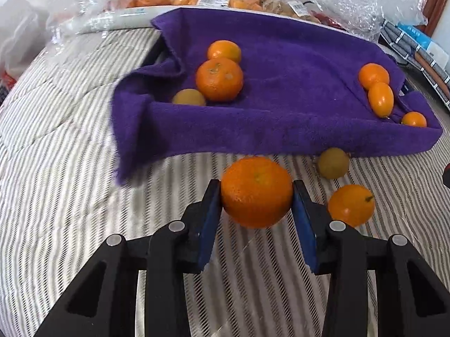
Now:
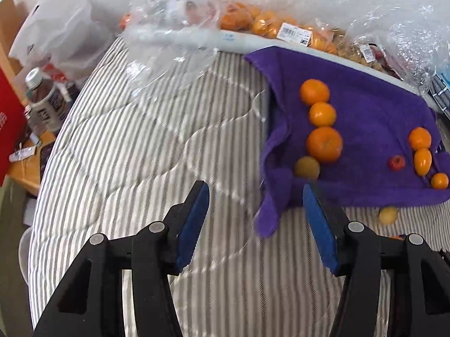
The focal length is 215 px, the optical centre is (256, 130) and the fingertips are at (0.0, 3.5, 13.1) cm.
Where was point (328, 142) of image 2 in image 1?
[216, 69]
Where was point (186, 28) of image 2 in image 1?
[104, 12]
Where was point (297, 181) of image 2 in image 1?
[155, 105]
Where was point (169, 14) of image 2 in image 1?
[88, 3]
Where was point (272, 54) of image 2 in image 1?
[174, 13]
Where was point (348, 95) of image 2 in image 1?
[270, 42]
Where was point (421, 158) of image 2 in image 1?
[378, 95]
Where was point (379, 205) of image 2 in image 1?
[316, 151]
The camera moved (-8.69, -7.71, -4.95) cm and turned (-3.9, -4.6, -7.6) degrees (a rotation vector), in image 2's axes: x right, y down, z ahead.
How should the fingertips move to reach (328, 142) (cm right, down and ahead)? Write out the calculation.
Match in image 1: (216, 69)
Lens distortion: small
Without the rotation = (216, 69) rotated by (3.9, 4.6, 7.6) degrees = (242, 50)
Shift in y = 50 - 142 = -92 px
Pixels from centre = 50 - 130 = -80 px
Depth = (focal length · move down - pixels from centre · move ahead) / shift = (215 · (-7.71) - (-80) · (-4.95)) / (-92) = (-1657.65 - 396) / (-92) = -2053.65 / (-92) = 22.3 cm
Right of the camera ≈ 7.8 cm
Down from the camera ≈ 1.3 cm
From the fingertips = (right, down, depth) - fingertips = (7.8, 1.3, 22.3) - (0.0, 3.5, 13.1) = (7.8, -2.2, 9.2) cm
If I closed now, would that point be between the fingertips? no
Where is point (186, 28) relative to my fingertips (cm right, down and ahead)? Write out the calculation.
Match in image 1: (104, 12)
Lens distortion: too large to triangulate
Depth ≈ 24.7 cm
Right of the camera ≈ -9.1 cm
Down from the camera ≈ -13.4 cm
From the fingertips = (right, down, depth) - fingertips = (-9.1, -13.4, 24.7) - (0.0, 3.5, 13.1) = (-9.1, -16.9, 11.6) cm
If I closed now, would that point be between the fingertips? no
